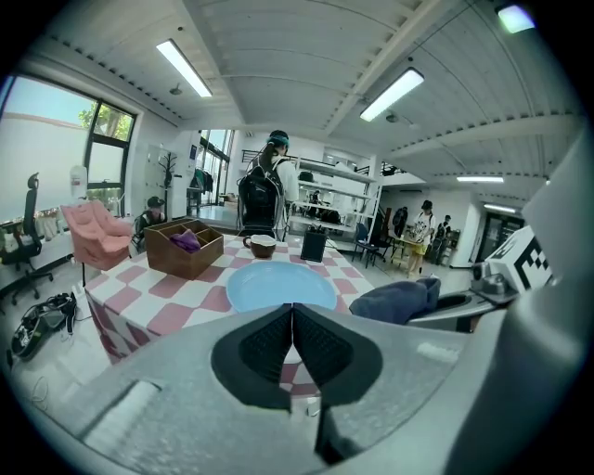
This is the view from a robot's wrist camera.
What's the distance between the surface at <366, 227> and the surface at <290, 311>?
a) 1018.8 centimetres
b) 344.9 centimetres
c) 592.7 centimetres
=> b
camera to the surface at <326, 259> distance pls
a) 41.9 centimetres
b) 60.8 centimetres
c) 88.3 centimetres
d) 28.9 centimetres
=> b
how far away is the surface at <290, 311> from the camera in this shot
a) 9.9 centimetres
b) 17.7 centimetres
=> a
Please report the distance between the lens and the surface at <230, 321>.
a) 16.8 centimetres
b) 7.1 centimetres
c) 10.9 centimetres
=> b
